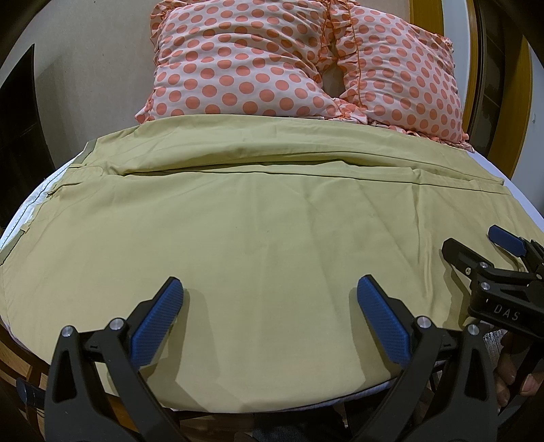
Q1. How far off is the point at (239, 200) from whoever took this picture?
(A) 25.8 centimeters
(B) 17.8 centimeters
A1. B

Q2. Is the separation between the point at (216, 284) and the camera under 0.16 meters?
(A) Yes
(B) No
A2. A

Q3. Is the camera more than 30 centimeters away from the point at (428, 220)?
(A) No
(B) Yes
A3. A

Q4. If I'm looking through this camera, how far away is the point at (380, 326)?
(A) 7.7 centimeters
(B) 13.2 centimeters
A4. A

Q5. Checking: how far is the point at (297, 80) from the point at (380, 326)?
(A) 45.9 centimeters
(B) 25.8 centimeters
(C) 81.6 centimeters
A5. A

